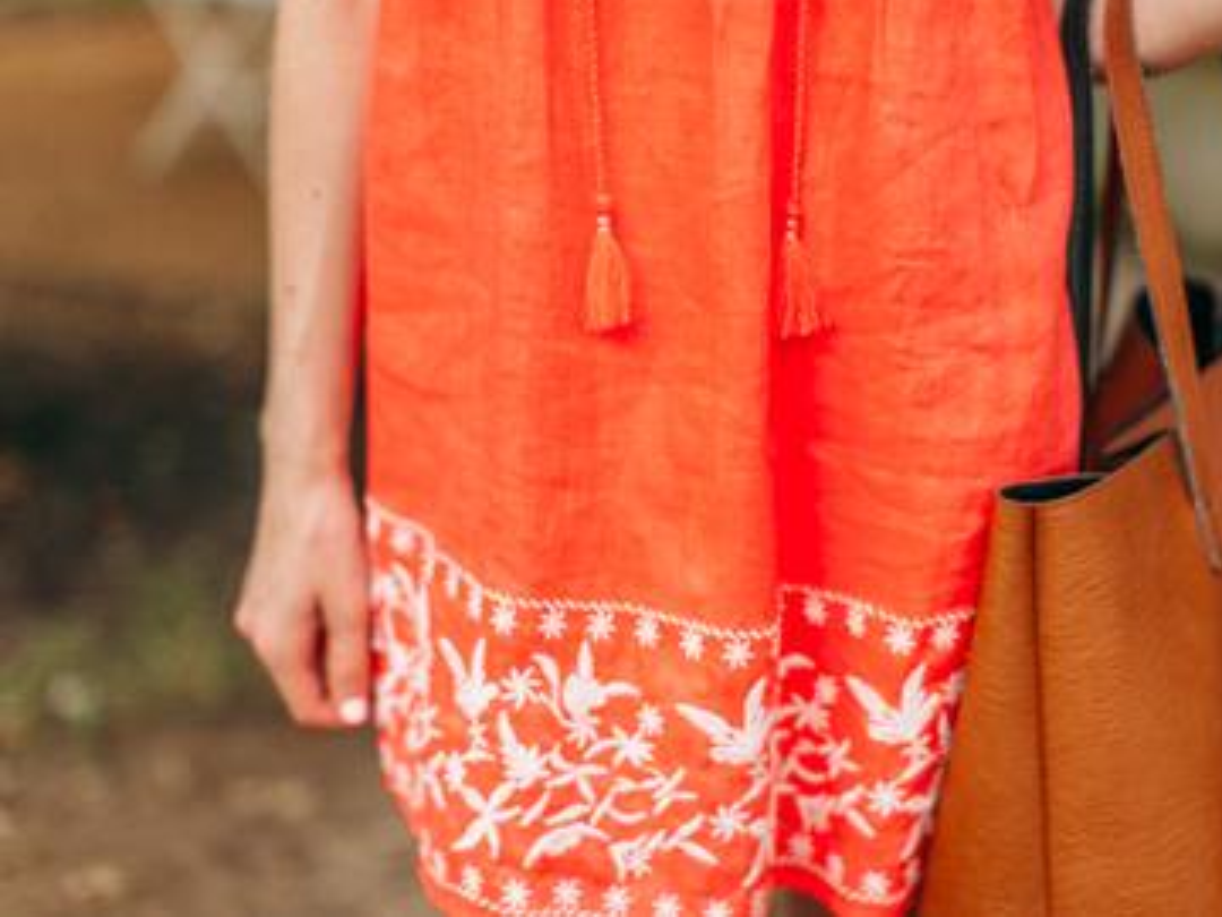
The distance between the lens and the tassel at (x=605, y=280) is 175.6 cm.
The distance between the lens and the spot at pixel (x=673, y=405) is 179.3 cm.
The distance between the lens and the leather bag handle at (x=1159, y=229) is 184.0 cm.
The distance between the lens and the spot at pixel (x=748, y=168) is 173.1 cm.
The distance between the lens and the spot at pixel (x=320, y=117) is 188.6 cm.
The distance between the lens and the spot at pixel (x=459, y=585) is 185.6 cm.
